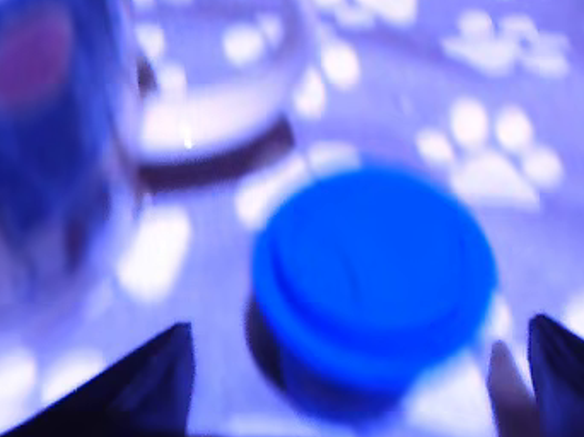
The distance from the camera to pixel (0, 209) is 11.0 cm.
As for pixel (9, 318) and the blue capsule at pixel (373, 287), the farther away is pixel (9, 318).
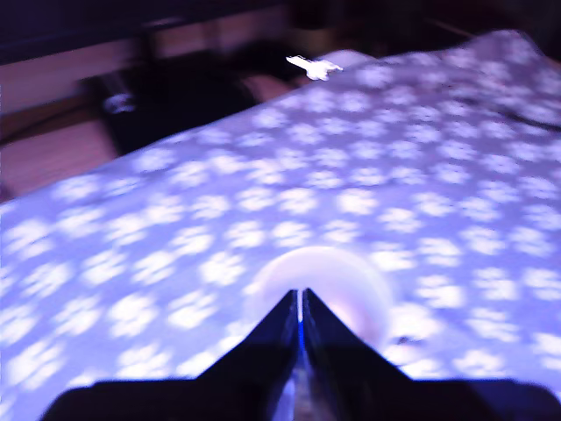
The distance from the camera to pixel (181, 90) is 50.7 cm.
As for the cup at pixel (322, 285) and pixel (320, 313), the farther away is the cup at pixel (322, 285).
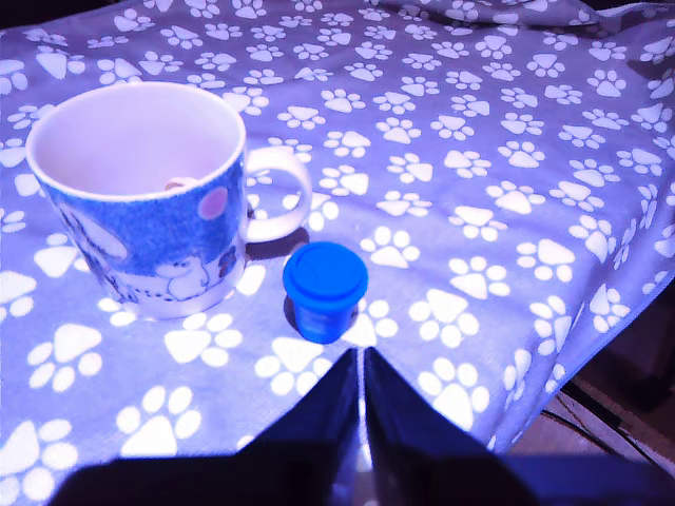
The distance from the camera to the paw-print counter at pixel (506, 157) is 34.1 cm.
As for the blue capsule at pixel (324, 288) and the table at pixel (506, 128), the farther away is the table.
